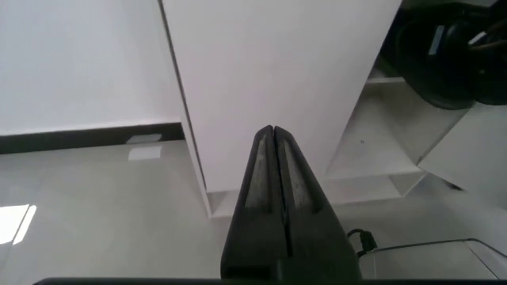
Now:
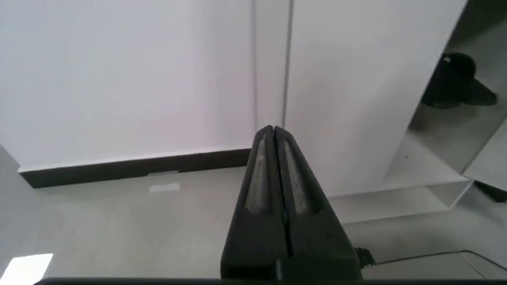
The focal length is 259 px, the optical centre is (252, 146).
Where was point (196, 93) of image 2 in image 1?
[126, 60]
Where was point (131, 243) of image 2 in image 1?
[59, 224]
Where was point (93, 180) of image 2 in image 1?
[28, 153]
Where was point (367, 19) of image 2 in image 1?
out of view
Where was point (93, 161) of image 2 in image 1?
[26, 132]
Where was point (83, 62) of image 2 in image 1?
out of view
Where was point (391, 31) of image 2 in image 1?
out of view
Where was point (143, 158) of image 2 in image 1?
[81, 131]
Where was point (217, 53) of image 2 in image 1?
[143, 14]
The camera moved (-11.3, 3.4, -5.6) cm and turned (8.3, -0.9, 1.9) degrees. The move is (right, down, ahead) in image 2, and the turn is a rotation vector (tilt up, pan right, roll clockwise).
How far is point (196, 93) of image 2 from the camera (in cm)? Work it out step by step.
Same point in image 1: (126, 60)
Lens distortion: small
With the camera's turn undone = (126, 60) rotated by (-8.3, 0.9, -1.9) degrees = (133, 104)
Parallax in x = 133 − 196 = -63 px
Pixels from centre = 133 − 252 = -119 px
Depth = (focal length × move right − pixels from centre × move ahead) ÷ parallax = (259 × (-11.3) − (-119) × (-5.6)) ÷ (-63) = (-2926.7 − 666.4) ÷ (-63) = -3593.1 ÷ (-63) = 57.0 cm
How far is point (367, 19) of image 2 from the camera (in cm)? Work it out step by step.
Same point in image 1: out of view, so can't triangulate
Depth by eye ≈ 27.9 cm
